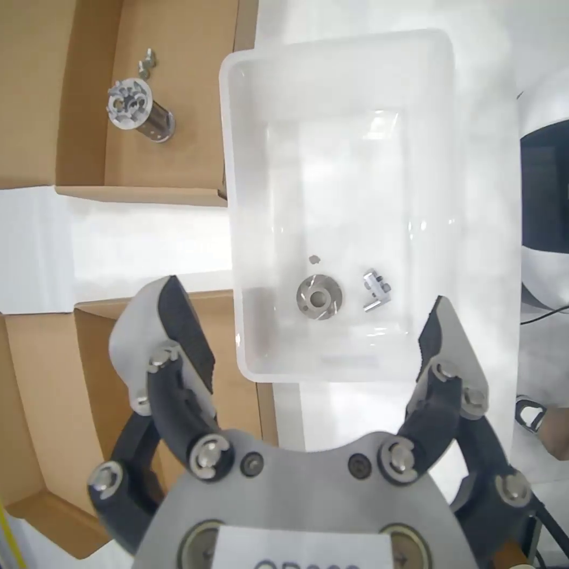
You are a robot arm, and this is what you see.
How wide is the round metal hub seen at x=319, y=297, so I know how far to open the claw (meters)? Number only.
0.056

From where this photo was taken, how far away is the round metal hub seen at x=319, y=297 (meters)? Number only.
0.306

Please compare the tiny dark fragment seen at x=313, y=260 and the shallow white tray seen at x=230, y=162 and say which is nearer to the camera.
shallow white tray

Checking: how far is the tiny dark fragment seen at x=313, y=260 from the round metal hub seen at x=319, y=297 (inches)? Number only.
1.8

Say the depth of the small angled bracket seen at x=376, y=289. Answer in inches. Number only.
12.0

